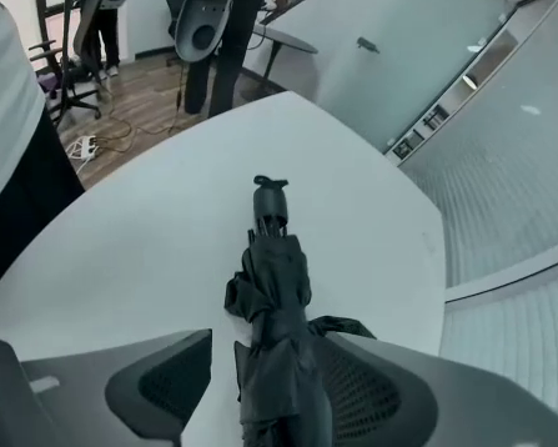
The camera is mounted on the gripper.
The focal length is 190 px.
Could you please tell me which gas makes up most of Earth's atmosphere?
Nitrogen makes up most of Earth's atmosphere, at about 78 percent.

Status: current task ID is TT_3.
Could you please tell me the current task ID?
The current task ID is TT_3.

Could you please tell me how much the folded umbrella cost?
I'm sorry, but I can't tell the umbrella's price from a photo.

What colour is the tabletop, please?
The tabletop is white.

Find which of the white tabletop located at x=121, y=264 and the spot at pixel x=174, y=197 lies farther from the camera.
the spot at pixel x=174, y=197

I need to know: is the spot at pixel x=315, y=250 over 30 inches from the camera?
nope

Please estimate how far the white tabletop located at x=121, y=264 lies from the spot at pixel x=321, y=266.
9.7 inches

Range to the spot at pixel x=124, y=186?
8.1 inches

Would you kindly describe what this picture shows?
The picture shows a folded dark umbrella on a white table between the gripper's fingers, with people standing nearby, a wooden-looking floor with cables, and glass panels in the background.

